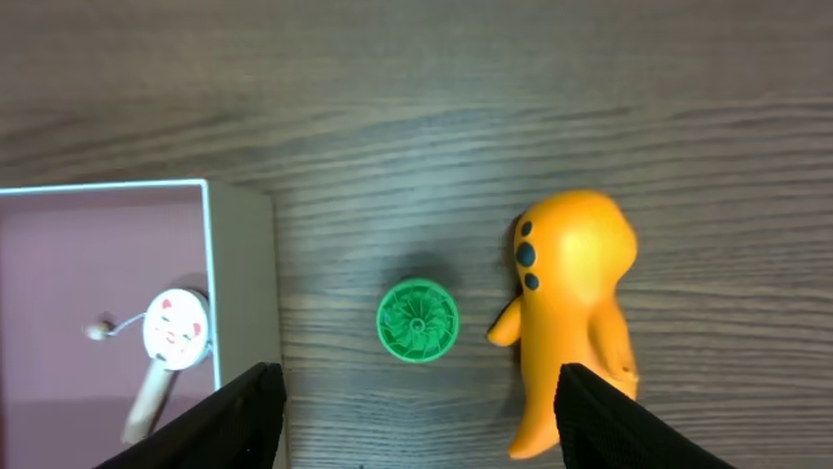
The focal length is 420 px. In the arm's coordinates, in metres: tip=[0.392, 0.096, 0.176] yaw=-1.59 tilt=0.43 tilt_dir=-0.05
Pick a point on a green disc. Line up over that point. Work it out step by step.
Green disc: at (418, 321)
Going straight down, the gripper lands at: (409, 291)
Error right in the picture: about 0.005 m
Error up in the picture: about -0.018 m
Picture right, in the arm's axes = (cos(yaw), sin(yaw)) = (cos(-1.59), sin(-1.59)) = (-0.019, -1.000)
Picture up, in the arm's axes = (-sin(yaw), cos(yaw)) = (1.000, -0.019)
Move = error right * picture right + error up * picture up = 0.005 * (-0.019, -1.000) + (-0.018) * (1.000, -0.019) = (-0.018, -0.005) m
New position = tip + move = (0.392, 0.096) + (-0.018, -0.005) = (0.374, 0.091) m
Length of the move = sqrt((-0.018)^2 + (-0.005)^2) = 0.019 m
Lined up already (within 0.02 m)? 0.019 < 0.02, so yes
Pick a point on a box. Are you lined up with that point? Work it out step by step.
Box: at (241, 248)
Going straight down, the gripper lands at: (409, 291)
Error right in the picture: about -0.091 m
Error up in the picture: about 0.026 m
Picture right, in the arm's axes = (cos(yaw), sin(yaw)) = (cos(-1.59), sin(-1.59)) = (-0.019, -1.000)
Picture up, in the arm's axes = (-sin(yaw), cos(yaw)) = (1.000, -0.019)
Move = error right * picture right + error up * picture up = -0.091 * (-0.019, -1.000) + 0.026 * (1.000, -0.019) = (0.028, 0.091) m
New position = tip + move = (0.392, 0.096) + (0.028, 0.091) = (0.420, 0.187) m
Length of the move = sqrt(0.028^2 + 0.091^2) = 0.095 m
Lined up (within 0.02 m)? 0.095 >= 0.02, so no
